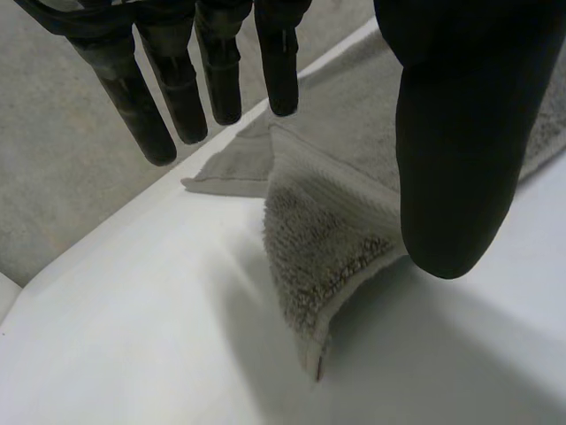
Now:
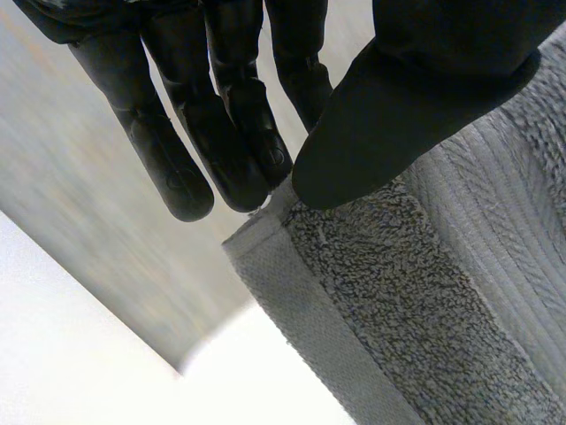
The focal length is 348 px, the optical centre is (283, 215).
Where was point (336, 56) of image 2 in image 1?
out of view
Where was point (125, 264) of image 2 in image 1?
out of view
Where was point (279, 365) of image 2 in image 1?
[118, 254]
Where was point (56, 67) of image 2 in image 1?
out of view
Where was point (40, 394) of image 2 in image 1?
out of view
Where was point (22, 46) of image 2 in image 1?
out of view
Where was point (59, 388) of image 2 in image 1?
out of view
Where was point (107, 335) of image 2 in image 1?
out of view
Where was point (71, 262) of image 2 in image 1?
out of view
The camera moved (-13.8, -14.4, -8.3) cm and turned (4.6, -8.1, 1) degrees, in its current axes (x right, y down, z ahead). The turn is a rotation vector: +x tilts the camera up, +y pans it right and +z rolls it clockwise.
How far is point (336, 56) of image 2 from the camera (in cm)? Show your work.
Match in image 1: out of view, so can't triangulate
Depth by eye ~ 69.1 cm
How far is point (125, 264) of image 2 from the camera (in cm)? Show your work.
Match in image 1: out of view, so can't triangulate
Depth by eye ~ 65.9 cm
